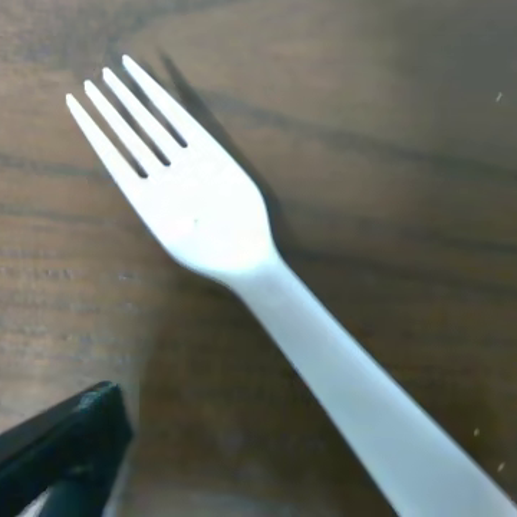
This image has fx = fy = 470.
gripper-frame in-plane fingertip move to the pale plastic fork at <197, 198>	left by 29 mm / up by 37 mm
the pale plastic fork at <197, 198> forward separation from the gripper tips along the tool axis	36 mm
